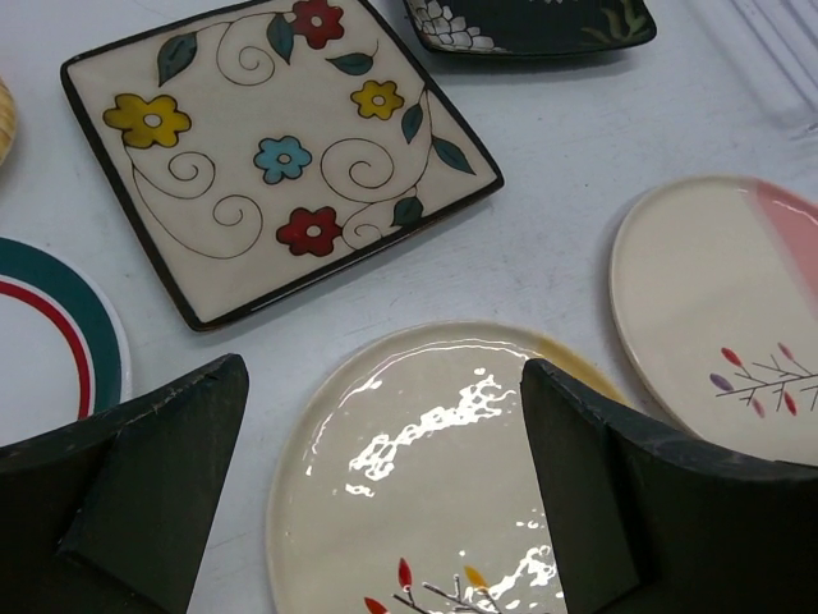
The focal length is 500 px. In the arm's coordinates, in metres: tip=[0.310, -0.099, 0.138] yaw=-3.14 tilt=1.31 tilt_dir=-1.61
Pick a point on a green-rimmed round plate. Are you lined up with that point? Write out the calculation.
Green-rimmed round plate: at (64, 346)
Going straight down, the gripper lands at: (352, 439)
Error right in the image: about -0.152 m
Error up in the image: about 0.042 m
Image right, in the arm's axes = (cos(yaw), sin(yaw)) = (cos(-3.14), sin(-3.14)) = (-1.000, -0.002)
Image up, in the arm's axes = (-sin(yaw), cos(yaw)) = (0.002, -1.000)
Move = error right * image right + error up * image up = -0.152 * (-1.000, -0.002) + 0.042 * (0.002, -1.000) = (0.152, -0.042) m
Goal = tip + move = (0.310, -0.099) + (0.152, -0.042) = (0.462, -0.141) m
Distance to move = sqrt(0.152^2 + (-0.042)^2) = 0.158 m
Lined up (within 0.02 m)? 0.158 >= 0.02, so no
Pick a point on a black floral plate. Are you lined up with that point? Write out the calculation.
Black floral plate: at (515, 28)
Going straight down, the gripper lands at: (352, 439)
Error right in the image: about 0.110 m
Error up in the image: about 0.314 m
Image right, in the arm's axes = (cos(yaw), sin(yaw)) = (cos(-3.14), sin(-3.14)) = (-1.000, -0.002)
Image up, in the arm's axes = (-sin(yaw), cos(yaw)) = (0.002, -1.000)
Move = error right * image right + error up * image up = 0.110 * (-1.000, -0.002) + 0.314 * (0.002, -1.000) = (-0.109, -0.314) m
Goal = tip + move = (0.310, -0.099) + (-0.109, -0.314) = (0.201, -0.413) m
Distance to move = sqrt((-0.109)^2 + (-0.314)^2) = 0.332 m
Lined up (within 0.02 m)? 0.332 >= 0.02, so no
